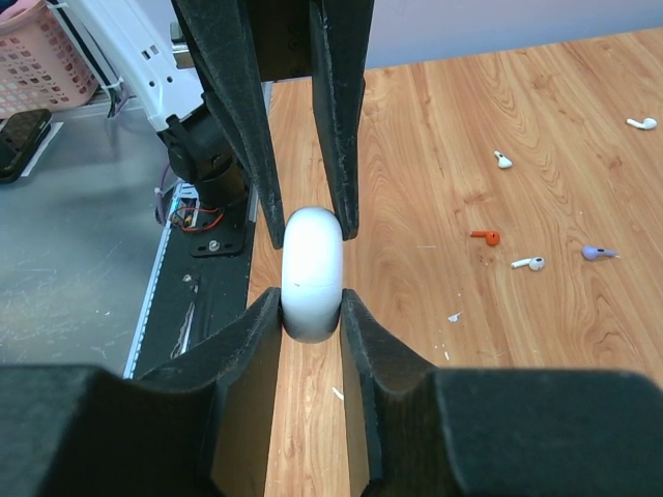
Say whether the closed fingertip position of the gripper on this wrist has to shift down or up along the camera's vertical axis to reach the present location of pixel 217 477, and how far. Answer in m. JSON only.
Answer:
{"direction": "down", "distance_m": 0.020}

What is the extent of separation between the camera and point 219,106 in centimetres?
16.6

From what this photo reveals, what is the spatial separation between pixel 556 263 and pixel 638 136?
245mm

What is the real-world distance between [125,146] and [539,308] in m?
0.66

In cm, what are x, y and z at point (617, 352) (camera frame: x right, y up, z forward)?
(27.1, -10.0, 37.3)

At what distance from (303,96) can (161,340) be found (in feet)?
1.49

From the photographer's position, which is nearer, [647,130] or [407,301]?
[407,301]

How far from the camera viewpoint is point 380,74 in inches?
27.21

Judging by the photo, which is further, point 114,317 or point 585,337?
point 114,317

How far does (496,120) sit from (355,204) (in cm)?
52.7

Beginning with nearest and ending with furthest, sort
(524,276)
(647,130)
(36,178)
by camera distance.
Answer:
(524,276) → (647,130) → (36,178)

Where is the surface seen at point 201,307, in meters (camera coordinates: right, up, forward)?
(-0.147, -0.071, 0.467)

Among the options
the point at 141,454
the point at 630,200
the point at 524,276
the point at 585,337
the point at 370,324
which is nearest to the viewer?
the point at 141,454

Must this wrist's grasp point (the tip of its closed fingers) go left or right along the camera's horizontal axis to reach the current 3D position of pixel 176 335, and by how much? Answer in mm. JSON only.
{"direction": "left", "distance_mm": 163}

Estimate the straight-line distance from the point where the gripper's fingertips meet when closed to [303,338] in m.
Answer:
0.02

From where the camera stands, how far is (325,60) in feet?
0.41

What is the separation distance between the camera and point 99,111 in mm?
749

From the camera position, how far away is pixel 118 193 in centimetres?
60.7

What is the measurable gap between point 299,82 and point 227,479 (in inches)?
28.40

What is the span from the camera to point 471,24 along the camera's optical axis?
26.37 inches

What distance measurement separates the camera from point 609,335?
0.38 meters

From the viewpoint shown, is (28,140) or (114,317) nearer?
(114,317)

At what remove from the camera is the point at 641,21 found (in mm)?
668

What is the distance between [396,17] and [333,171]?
64.1 centimetres

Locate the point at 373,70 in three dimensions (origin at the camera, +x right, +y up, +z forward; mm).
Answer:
(78, 304, 698)

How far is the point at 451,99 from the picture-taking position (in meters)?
0.62

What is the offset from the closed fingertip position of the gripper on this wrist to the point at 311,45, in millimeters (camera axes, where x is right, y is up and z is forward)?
(0, 98, 7)
